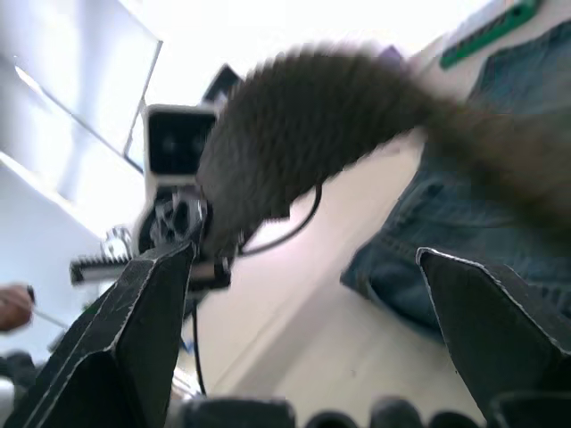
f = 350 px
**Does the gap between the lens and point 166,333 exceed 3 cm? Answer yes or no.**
Yes

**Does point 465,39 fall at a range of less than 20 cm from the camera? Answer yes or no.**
No

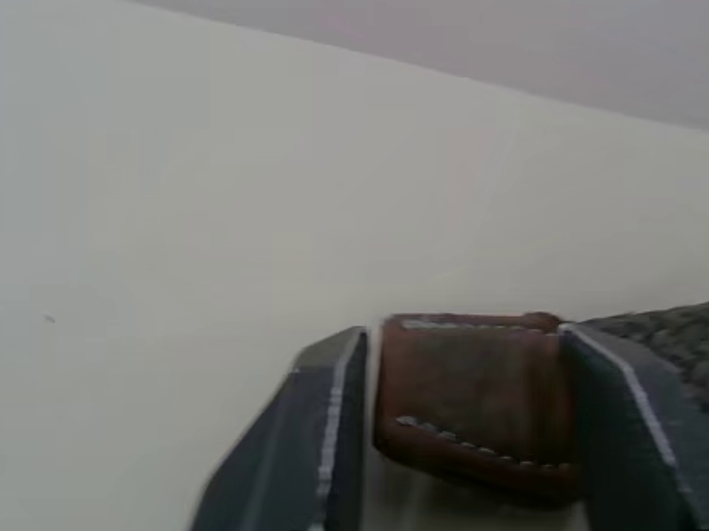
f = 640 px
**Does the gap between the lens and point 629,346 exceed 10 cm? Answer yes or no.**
No

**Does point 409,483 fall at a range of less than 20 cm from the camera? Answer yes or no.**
Yes

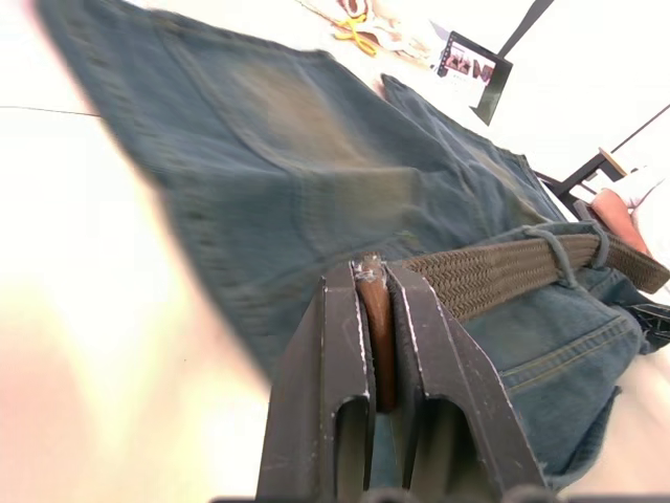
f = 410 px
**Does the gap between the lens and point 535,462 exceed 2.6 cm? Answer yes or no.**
Yes

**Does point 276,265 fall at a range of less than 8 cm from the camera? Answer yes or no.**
No

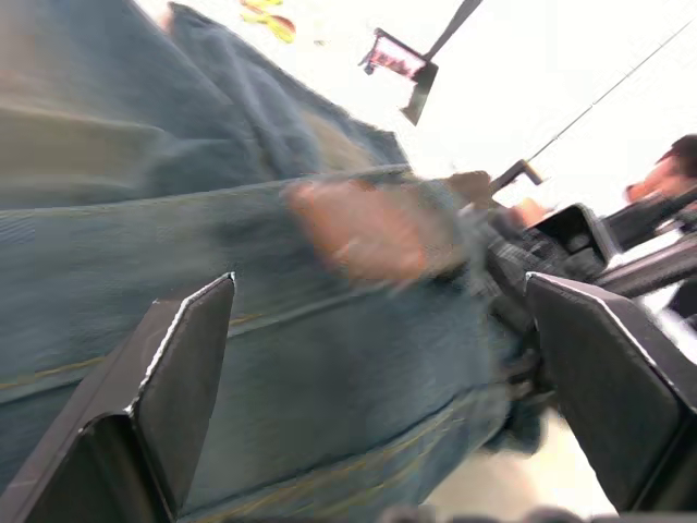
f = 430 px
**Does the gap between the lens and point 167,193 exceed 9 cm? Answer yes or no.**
Yes

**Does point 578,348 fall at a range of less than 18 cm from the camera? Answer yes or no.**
Yes

